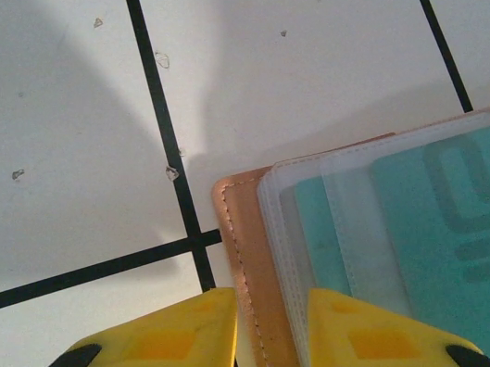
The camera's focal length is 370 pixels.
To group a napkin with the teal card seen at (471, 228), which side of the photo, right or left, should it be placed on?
right
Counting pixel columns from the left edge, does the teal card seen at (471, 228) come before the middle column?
no
